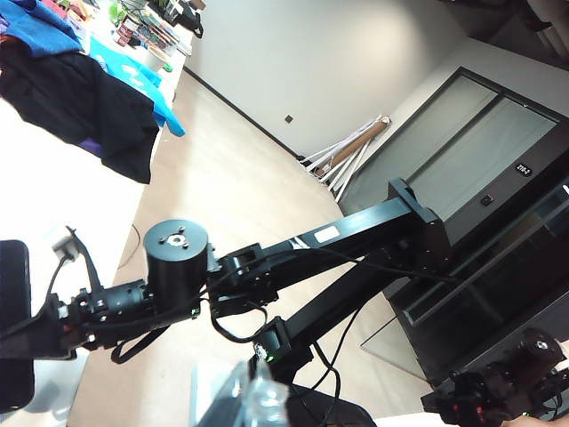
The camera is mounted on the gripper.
Depth-wise, along the approach, the black slab at (13, 321) lies in front of the fingers by 0.241 m.
In this image, the black slab at (13, 321) sits on the gripper's left.
